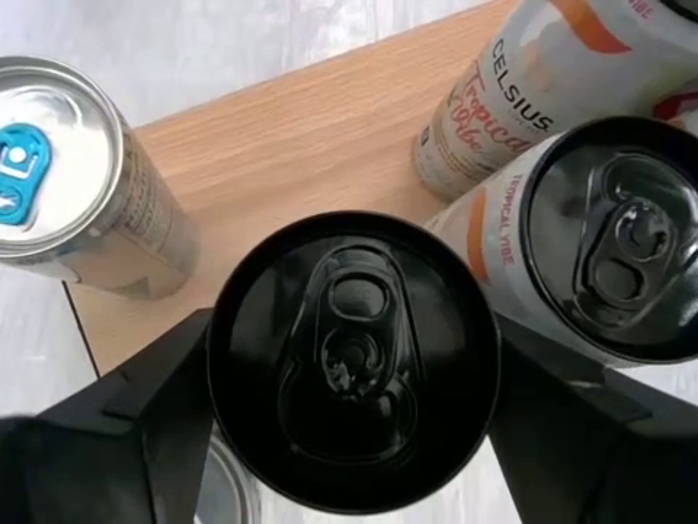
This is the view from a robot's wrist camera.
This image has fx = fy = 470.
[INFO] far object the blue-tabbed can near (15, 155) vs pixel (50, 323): pixel (50, 323)
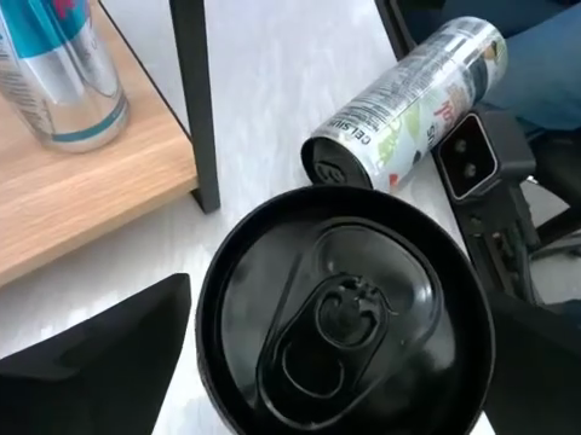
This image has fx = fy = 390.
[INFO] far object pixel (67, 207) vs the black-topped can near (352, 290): pixel (67, 207)
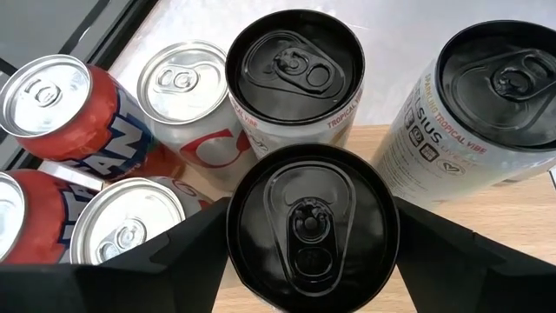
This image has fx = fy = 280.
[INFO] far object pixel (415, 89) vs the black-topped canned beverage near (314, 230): pixel (415, 89)
